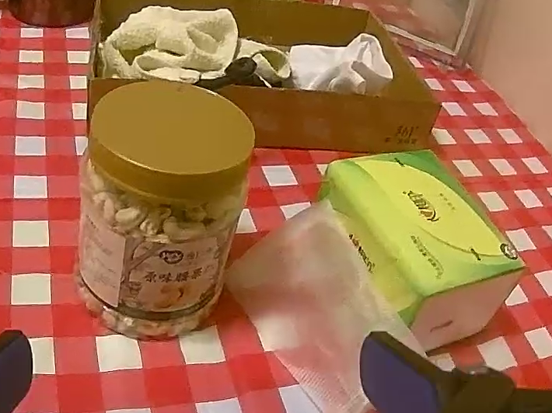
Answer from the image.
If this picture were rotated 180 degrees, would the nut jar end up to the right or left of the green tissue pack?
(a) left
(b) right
b

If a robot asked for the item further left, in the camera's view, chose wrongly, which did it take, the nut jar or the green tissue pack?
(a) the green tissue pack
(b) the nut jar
a

